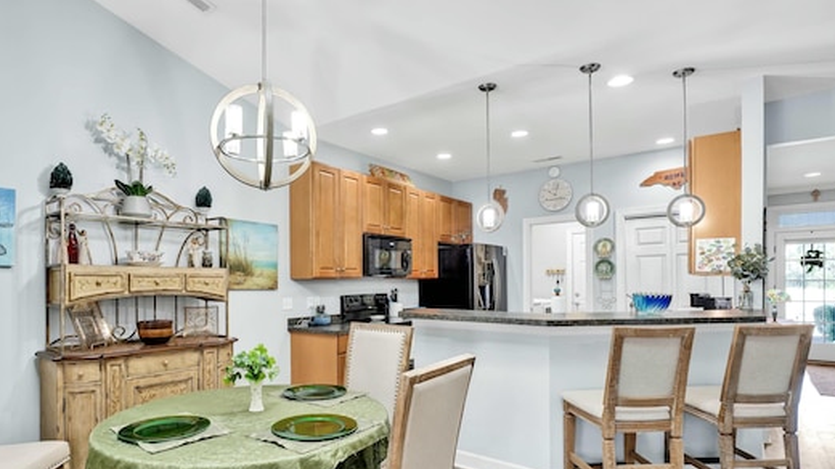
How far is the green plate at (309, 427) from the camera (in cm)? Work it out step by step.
Opposite edges: (270, 428), (357, 428)
Real size ≈ 31.6 cm
Size in the image = 357 - 270 = 87 px
Focal length ≈ 480 px
Depth = focal length * real size / size in the image = 480 * 31.6 / 87 = 174.3 cm
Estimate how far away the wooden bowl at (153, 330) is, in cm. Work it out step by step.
Opposite edges: (136, 331), (174, 331)
Real size ≈ 24.1 cm
Size in the image = 174 - 136 = 38 px
Depth = focal length * real size / size in the image = 480 * 24.1 / 38 = 304.4 cm
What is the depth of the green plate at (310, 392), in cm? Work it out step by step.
Opposite edges: (281, 393), (346, 391)
Real size ≈ 29.9 cm
Size in the image = sqrt((346 - 281)^2 + (393 - 391)^2) = 65 px
Depth = focal length * real size / size in the image = 480 * 29.9 / 65 = 220.8 cm
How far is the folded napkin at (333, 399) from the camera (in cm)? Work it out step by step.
Opposite edges: (292, 401), (366, 394)
Real size ≈ 32.8 cm
Size in the image = sqrt((366 - 292)^2 + (401 - 394)^2) = 74 px
Depth = focal length * real size / size in the image = 480 * 32.8 / 74 = 212.8 cm
